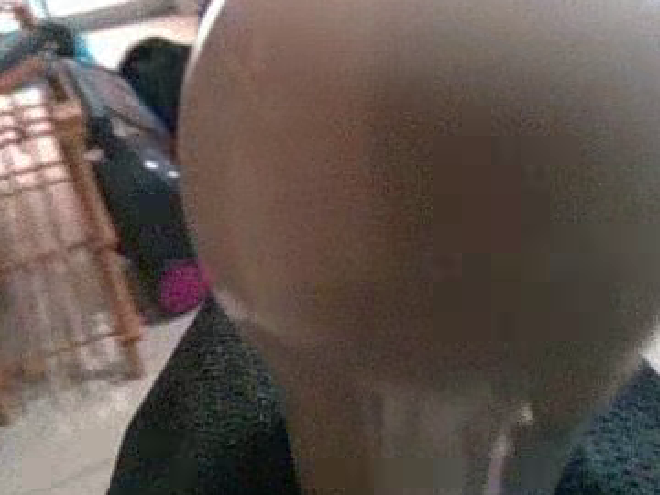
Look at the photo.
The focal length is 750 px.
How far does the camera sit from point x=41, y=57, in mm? Estimated at 1050 millimetres.
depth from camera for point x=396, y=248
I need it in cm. About 5.7 centimetres from the camera.
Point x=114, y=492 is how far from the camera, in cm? Depth: 6.7 centimetres.
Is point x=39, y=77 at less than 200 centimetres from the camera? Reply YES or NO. YES.
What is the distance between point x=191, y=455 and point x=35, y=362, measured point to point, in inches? Around 48.1 inches, point to point.
